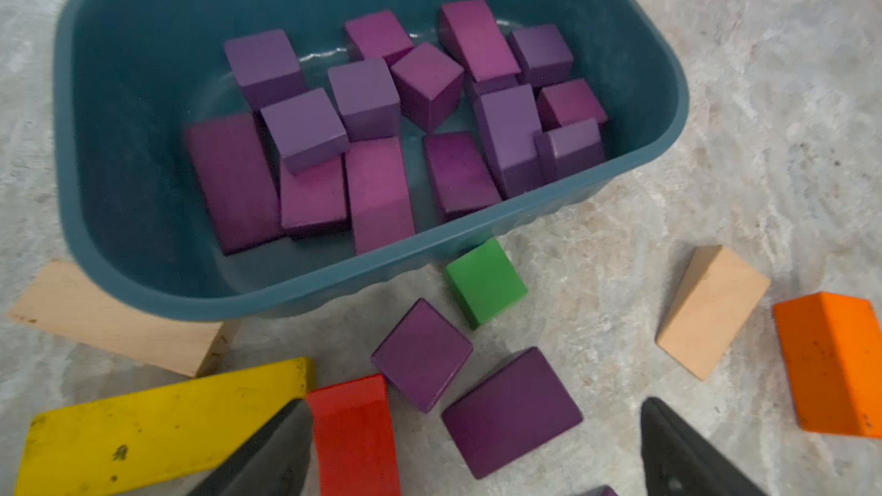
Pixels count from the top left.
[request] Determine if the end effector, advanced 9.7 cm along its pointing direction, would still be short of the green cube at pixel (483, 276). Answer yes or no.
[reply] No
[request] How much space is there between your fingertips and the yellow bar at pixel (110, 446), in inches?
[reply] The yellow bar at pixel (110, 446) is 5 in away.
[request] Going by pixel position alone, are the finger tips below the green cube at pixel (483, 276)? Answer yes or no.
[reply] Yes.
